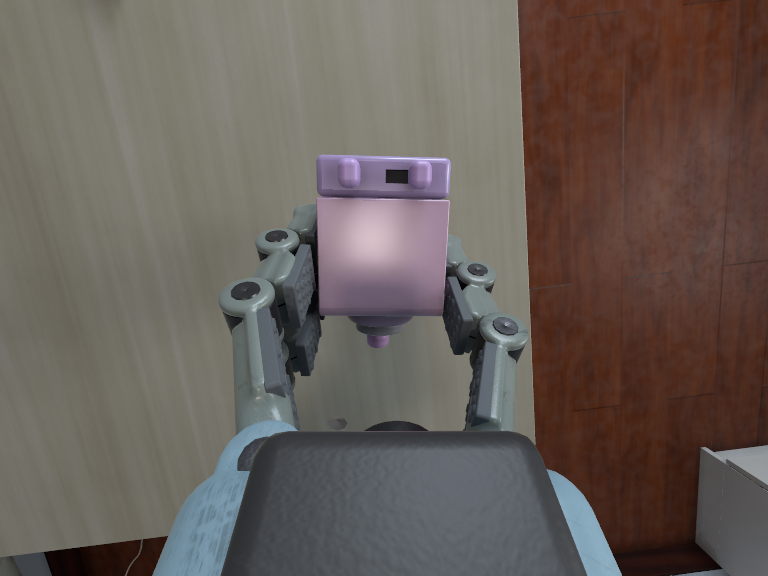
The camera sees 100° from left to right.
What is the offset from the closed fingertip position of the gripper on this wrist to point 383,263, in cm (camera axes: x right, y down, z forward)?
(0.2, 0.4, -3.0)

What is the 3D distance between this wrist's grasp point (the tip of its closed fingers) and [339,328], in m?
0.117

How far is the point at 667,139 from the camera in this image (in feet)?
3.167

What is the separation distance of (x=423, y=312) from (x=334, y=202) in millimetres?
51

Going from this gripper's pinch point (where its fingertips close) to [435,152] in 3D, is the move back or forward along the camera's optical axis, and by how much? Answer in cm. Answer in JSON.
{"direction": "forward", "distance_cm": 8.4}

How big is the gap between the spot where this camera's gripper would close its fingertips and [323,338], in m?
0.125

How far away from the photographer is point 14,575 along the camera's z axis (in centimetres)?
89.3

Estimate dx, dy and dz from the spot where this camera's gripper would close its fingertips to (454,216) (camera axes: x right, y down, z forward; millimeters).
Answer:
(54, -40, 91)

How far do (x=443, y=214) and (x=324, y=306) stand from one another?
0.176 feet

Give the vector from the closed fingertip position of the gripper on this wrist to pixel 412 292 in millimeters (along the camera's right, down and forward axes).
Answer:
(12, 15, -28)

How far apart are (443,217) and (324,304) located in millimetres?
53

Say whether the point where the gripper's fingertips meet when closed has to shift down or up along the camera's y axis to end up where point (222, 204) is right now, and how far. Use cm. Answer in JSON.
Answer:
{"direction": "up", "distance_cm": 4.7}

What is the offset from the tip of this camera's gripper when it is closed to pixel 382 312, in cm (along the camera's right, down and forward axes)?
(0.1, 2.2, -2.6)

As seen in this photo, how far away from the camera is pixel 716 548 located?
113.2 centimetres

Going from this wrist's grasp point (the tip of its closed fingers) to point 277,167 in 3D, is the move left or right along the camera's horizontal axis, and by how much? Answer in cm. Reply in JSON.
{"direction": "left", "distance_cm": 7.3}

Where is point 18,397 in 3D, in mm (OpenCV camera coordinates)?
(-284, 85, 250)

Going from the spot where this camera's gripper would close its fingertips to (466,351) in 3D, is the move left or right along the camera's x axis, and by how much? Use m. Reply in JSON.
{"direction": "right", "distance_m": 0.031}

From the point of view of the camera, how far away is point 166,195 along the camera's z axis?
0.228m

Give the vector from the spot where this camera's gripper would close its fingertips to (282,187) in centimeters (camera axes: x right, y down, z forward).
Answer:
(-7.1, -5.9, 8.4)

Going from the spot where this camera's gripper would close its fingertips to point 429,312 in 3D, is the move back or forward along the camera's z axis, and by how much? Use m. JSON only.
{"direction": "back", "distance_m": 0.026}
